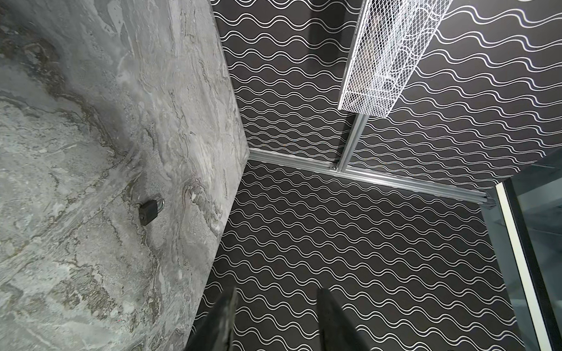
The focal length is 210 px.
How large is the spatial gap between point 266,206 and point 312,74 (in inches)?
19.34

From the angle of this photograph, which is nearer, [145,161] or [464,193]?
[145,161]

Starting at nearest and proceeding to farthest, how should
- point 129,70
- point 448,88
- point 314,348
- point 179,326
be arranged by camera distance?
point 129,70
point 448,88
point 179,326
point 314,348

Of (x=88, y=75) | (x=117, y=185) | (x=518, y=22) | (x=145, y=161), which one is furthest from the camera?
(x=518, y=22)

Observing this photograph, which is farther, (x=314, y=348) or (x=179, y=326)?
(x=314, y=348)

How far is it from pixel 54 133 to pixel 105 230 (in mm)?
141

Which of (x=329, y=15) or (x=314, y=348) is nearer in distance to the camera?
(x=329, y=15)

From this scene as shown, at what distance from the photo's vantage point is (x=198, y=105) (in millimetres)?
456

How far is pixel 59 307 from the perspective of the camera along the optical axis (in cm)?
26.3

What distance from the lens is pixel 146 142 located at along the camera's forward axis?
335mm

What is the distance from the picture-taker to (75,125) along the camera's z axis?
22.9 centimetres

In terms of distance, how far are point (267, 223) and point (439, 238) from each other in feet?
1.978

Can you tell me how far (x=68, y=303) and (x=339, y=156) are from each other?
790 millimetres

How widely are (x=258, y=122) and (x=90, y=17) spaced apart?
58.1 cm

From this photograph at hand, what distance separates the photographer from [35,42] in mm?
180

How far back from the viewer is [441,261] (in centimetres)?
73.3

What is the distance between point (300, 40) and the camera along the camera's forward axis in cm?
49.9

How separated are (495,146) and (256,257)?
2.686ft

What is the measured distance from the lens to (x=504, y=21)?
39.0 centimetres

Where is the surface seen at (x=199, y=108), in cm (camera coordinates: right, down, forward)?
(-18.2, -14.1, 46.2)

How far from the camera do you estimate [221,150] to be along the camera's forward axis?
0.624 metres

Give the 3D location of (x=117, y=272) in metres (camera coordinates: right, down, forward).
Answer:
(-0.253, 0.139, 0.339)

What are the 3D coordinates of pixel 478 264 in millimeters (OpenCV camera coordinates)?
(635, 265, 723)
